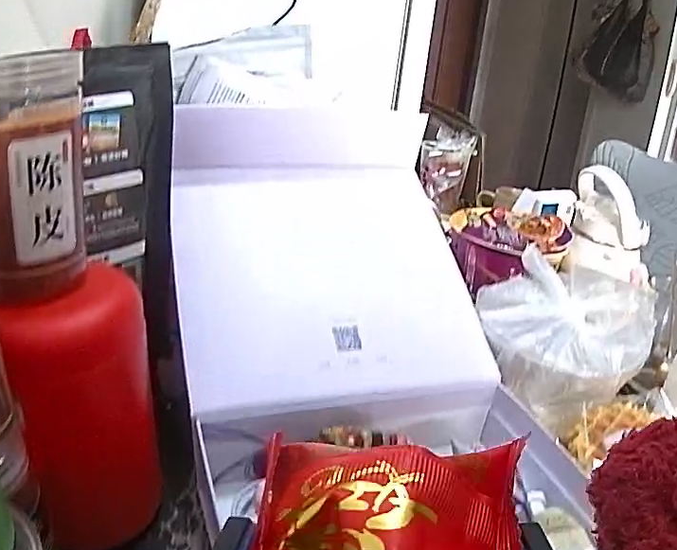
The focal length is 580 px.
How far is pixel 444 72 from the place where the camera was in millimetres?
3817

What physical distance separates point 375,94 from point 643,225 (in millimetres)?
608

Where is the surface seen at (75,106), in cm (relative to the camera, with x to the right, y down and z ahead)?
(-12.3, -8.3, 24.7)

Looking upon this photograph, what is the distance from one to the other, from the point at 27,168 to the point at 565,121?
3098 millimetres

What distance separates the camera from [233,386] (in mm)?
355

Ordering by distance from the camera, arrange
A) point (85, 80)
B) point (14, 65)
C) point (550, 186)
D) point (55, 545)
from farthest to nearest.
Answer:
1. point (550, 186)
2. point (85, 80)
3. point (55, 545)
4. point (14, 65)

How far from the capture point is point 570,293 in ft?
1.480

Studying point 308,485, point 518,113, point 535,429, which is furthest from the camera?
point 518,113

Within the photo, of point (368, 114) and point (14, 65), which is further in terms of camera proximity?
point (368, 114)

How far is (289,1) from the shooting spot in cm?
94.5

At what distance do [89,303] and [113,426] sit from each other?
66 mm

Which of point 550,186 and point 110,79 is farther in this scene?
point 550,186

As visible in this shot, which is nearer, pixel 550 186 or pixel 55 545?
pixel 55 545

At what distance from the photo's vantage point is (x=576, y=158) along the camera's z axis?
8.752ft

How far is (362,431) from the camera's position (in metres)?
0.382

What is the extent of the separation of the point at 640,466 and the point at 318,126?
0.405 meters

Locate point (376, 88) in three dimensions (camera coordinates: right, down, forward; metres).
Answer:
(0.066, -0.351, 1.047)

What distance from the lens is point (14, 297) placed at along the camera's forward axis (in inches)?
9.96

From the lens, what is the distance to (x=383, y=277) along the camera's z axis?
43.9 cm

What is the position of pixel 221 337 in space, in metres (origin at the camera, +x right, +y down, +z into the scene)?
(-0.077, 0.039, 0.374)

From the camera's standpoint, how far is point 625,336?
41.7cm

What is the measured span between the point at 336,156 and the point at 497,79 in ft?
11.124

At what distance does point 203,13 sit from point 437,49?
315.4 cm
